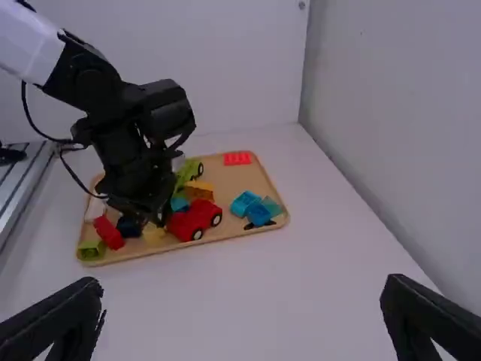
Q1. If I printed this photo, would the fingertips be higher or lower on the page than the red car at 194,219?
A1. lower

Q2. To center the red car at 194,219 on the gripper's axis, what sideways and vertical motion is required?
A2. left: 8.5cm / down: 21.1cm

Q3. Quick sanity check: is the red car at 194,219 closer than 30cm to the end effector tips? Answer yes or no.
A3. no

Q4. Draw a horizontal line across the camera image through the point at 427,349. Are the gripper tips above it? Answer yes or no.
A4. yes

